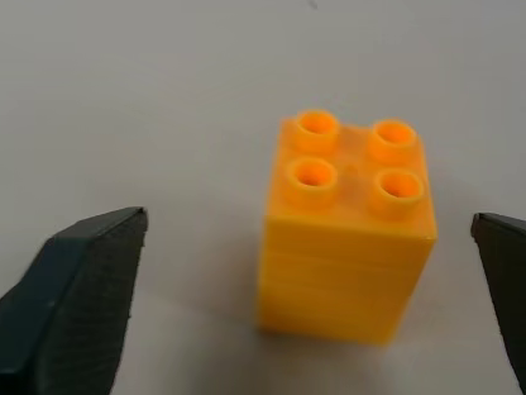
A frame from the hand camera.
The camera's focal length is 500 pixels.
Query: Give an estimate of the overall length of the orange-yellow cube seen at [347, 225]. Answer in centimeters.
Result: Around 5.3 cm long.
